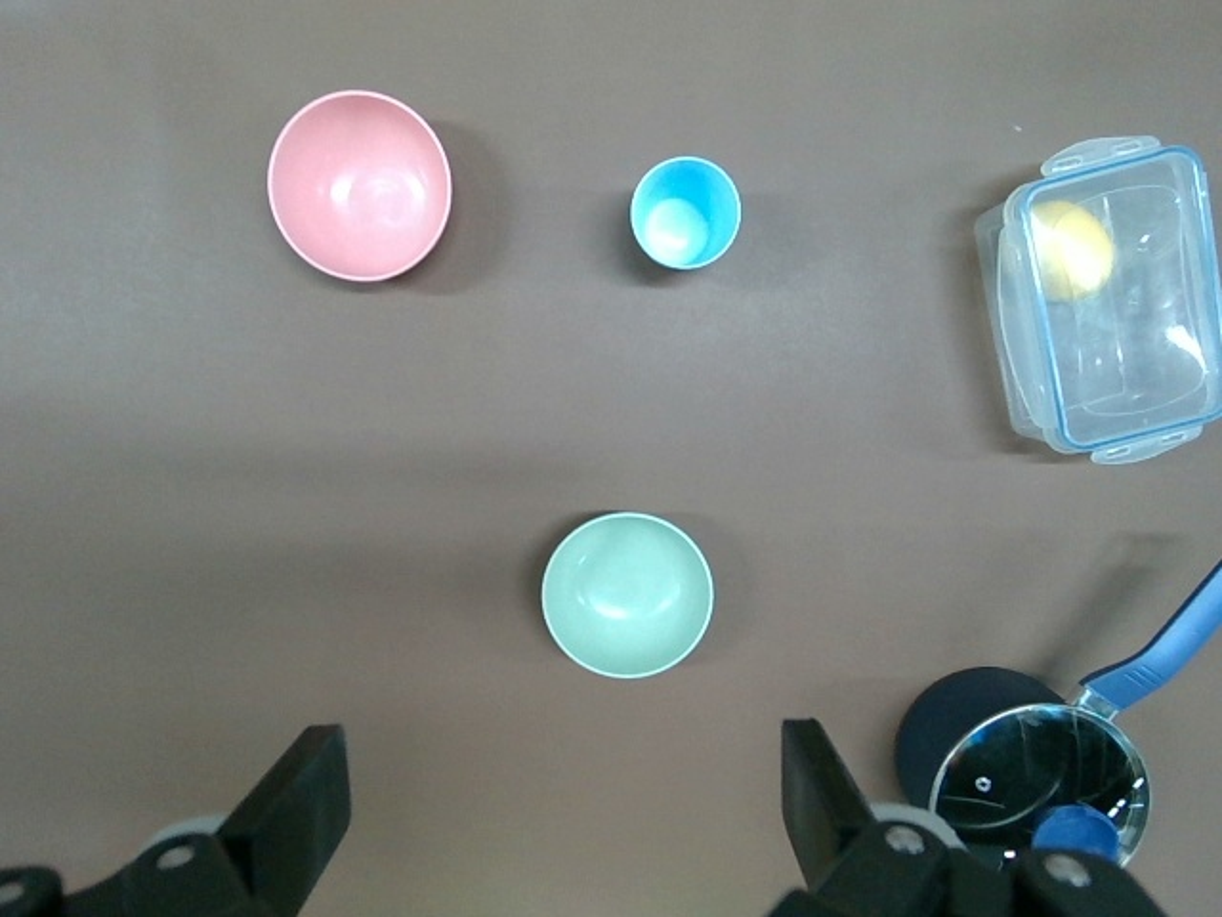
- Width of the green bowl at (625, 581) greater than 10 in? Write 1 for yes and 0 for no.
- 0
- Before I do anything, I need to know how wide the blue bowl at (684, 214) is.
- around 3.2 in
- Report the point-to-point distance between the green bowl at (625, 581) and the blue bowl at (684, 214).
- around 12.0 in
